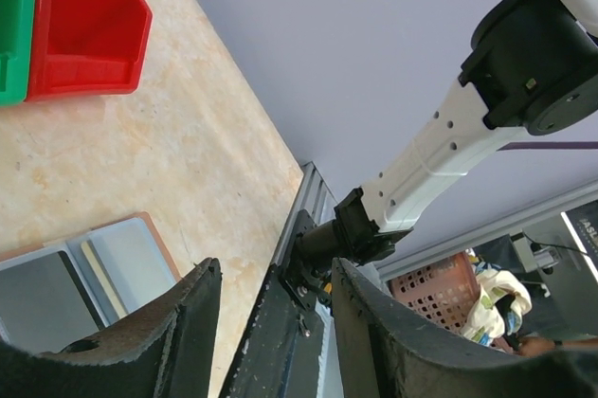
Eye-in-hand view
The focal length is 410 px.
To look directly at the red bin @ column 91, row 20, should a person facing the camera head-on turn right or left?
right

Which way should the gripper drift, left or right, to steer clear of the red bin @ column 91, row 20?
right

